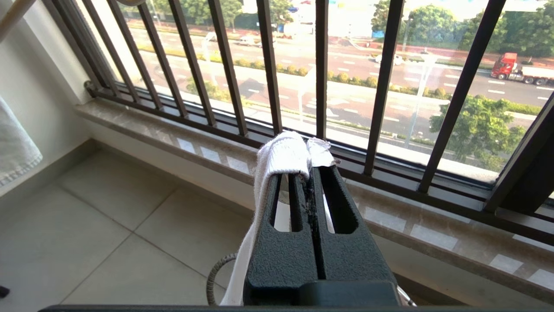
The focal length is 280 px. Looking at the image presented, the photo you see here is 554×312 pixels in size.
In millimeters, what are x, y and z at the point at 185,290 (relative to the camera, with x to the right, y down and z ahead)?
(-312, 443, 932)

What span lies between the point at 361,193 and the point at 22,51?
4.576 ft

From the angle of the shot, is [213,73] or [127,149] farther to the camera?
[127,149]

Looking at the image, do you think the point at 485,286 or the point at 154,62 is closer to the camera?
the point at 485,286

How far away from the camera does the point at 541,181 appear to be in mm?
577

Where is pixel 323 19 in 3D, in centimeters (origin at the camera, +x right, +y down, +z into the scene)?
(8.8, -27.8, 56.4)

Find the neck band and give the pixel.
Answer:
(284, 152)

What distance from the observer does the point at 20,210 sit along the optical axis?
1.293 m

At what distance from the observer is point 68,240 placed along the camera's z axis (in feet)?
3.729

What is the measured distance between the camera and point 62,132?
1.348 metres

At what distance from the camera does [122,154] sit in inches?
56.06

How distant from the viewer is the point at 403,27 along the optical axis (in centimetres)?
52.6

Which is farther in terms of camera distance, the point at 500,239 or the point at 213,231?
the point at 213,231

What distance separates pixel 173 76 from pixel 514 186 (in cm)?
106.2

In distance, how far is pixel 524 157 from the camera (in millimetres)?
544

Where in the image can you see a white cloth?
(13, 147)

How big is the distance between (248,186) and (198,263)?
1.085 feet

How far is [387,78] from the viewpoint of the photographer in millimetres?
563

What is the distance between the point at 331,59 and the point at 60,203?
137.7cm
